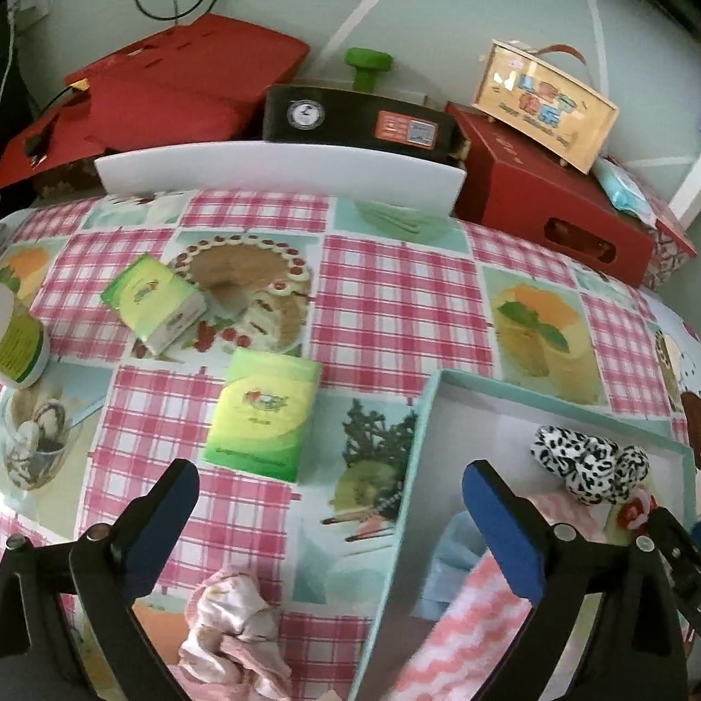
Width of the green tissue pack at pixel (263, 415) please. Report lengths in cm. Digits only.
4.5
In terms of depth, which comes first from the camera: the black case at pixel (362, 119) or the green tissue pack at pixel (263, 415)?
green tissue pack
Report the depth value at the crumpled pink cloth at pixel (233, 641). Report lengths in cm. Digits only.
10.2
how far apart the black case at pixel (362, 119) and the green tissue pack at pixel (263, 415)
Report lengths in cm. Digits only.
27.0
